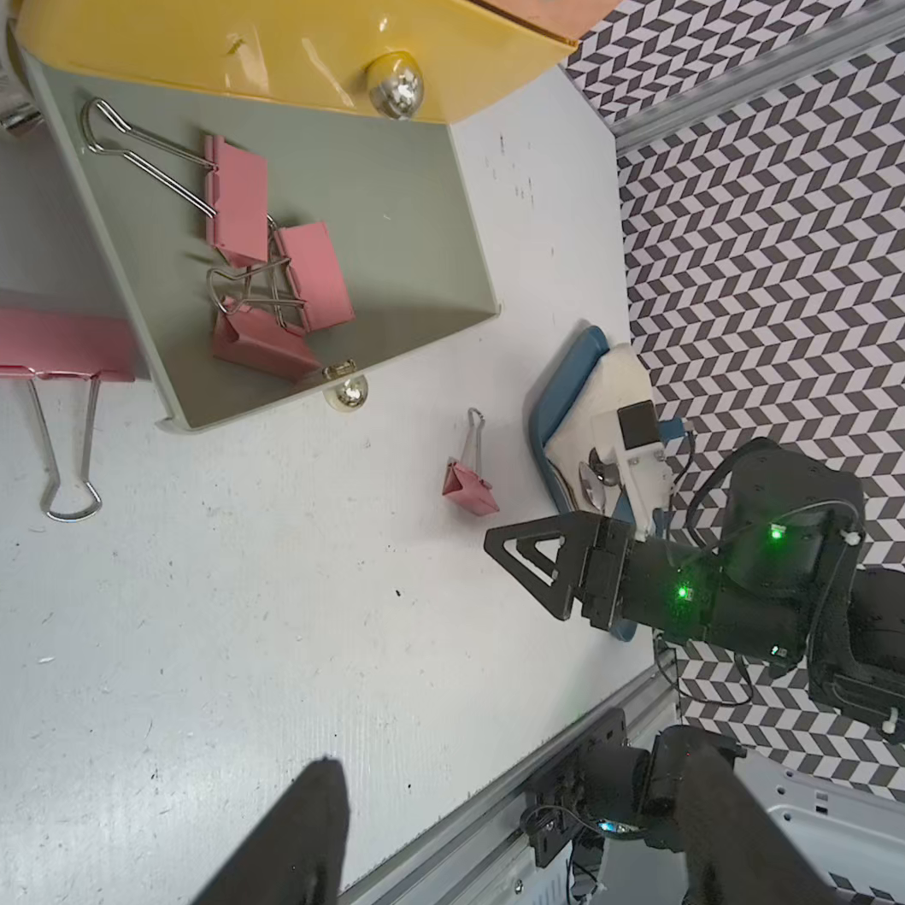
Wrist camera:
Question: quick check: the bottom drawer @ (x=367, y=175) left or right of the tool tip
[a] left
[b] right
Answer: a

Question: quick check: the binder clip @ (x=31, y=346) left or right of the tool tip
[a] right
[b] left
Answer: b

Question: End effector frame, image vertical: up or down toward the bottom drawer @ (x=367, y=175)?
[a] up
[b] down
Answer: a

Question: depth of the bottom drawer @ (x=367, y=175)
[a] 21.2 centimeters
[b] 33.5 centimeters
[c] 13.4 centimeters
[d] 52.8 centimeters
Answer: b

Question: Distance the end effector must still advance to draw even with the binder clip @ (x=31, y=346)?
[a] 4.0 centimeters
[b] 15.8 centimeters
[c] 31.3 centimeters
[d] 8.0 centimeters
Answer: b

